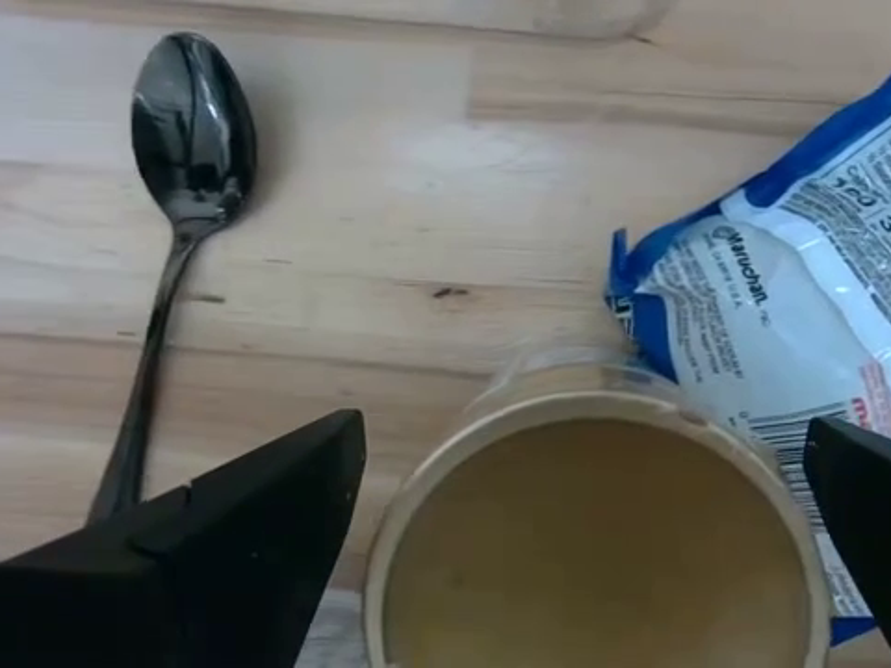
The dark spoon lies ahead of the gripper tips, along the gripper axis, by 7.8 cm.
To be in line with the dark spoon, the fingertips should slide 10.3 cm to the left.
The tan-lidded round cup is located 3.5 cm from the end effector's fingertips.
